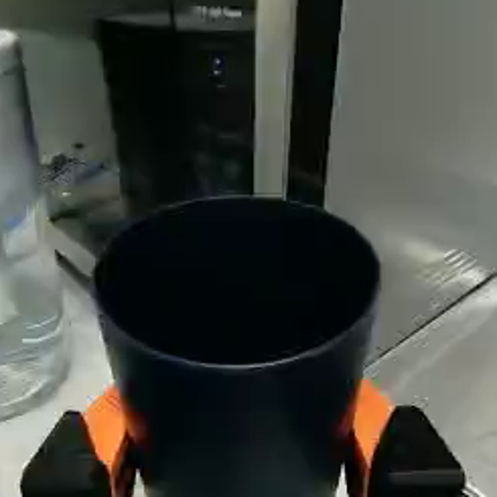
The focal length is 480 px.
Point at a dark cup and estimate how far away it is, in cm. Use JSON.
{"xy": [238, 301], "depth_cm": 17.6}
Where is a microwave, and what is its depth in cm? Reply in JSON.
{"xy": [360, 47], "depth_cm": 21.6}
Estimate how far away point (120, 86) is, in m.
0.303
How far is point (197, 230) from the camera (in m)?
0.163
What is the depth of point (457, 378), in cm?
40.5
